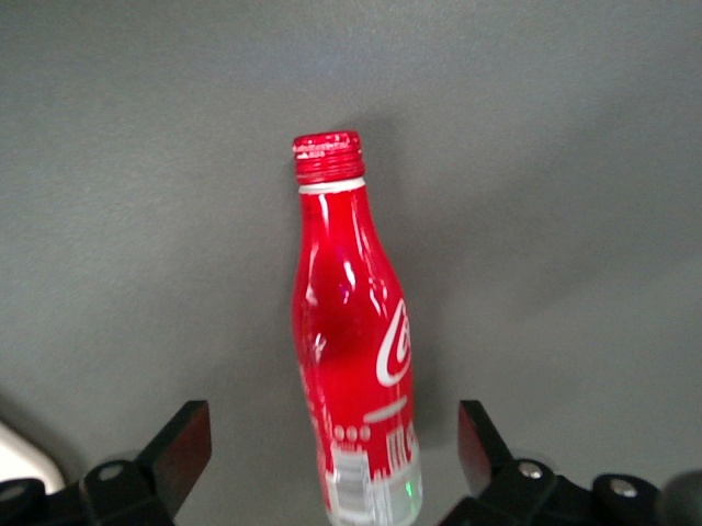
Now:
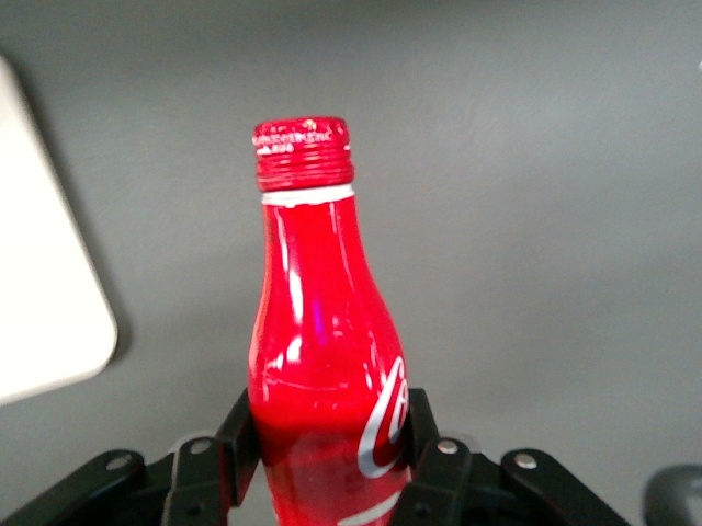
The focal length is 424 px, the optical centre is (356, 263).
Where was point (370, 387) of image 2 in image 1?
moved
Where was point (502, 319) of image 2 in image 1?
[608, 229]
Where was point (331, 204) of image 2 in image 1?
moved
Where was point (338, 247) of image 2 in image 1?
moved
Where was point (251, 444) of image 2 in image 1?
on the gripper
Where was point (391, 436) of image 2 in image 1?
moved
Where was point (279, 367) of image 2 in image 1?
moved
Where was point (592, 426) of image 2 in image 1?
out of view
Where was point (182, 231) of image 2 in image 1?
[56, 291]
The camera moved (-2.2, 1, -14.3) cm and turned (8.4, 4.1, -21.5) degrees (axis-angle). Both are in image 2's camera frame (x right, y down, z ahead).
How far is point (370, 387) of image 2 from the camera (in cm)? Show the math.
Match in image 1: it moved, so can't triangulate
Depth by eye ≈ 11.2 cm
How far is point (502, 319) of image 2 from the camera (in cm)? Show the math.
Match in image 1: (608, 229)
Lens distortion: small
Without the rotation = (608, 229) rotated by (-8.4, -4.1, 21.5) degrees = (556, 377)
Parallax in y = 377 − 319 = 58 px
Pixels from centre = 377 − 263 = 114 px
Depth = (focal length × move down − pixels from centre × move ahead) ÷ parallax = (424 × 1 − 114 × (-14.3)) ÷ 58 = (424 − (-1630.2)) ÷ 58 = 2054.2 ÷ 58 = 35.4 cm
